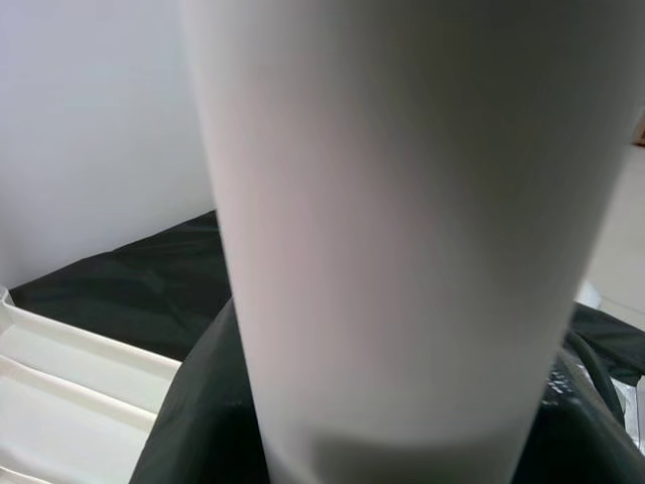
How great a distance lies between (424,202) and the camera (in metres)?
0.05

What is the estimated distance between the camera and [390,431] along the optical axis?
2.39 inches

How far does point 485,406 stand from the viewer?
0.06 meters

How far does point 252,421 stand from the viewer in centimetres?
6.6

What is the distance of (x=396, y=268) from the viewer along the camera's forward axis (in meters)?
0.05

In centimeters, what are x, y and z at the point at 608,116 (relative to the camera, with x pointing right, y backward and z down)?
(3.3, -4.7, -1.5)

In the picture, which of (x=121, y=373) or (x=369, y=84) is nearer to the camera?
(x=369, y=84)

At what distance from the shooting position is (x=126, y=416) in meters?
0.35

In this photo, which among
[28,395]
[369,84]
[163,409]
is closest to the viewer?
[369,84]

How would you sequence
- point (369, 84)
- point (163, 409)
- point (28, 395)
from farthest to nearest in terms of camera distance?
point (28, 395)
point (163, 409)
point (369, 84)

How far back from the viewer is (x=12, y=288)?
54.7 centimetres

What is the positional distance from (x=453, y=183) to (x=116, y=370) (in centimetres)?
41.3

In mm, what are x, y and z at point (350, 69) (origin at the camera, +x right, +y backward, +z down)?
(2, -42, -18)

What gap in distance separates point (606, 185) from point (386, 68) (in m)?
0.04

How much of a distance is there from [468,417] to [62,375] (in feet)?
1.41

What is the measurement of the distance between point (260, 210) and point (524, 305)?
37 millimetres

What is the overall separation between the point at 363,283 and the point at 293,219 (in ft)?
0.04

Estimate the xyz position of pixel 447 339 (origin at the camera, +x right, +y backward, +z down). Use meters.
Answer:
(0.016, -0.053, 0.012)

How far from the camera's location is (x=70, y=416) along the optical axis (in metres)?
0.35

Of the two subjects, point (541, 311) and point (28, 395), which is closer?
point (541, 311)

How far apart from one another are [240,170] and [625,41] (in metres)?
0.05

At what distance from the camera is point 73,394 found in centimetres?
36.7

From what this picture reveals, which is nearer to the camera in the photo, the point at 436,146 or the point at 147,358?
the point at 436,146
